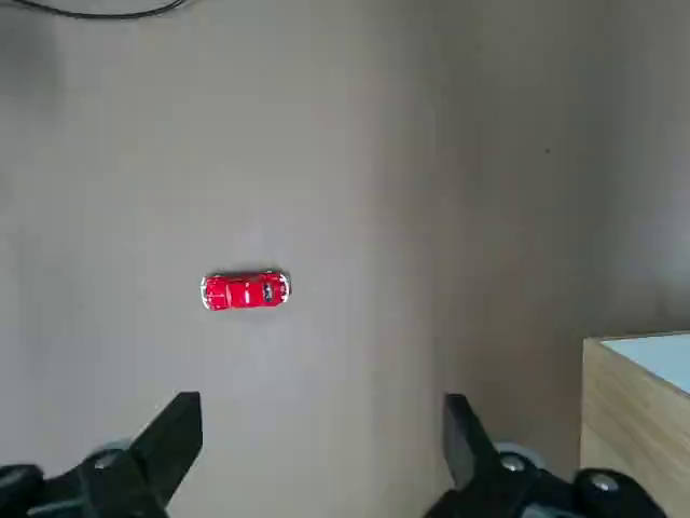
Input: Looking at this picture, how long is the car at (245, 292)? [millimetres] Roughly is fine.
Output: Best guess, 118 millimeters.
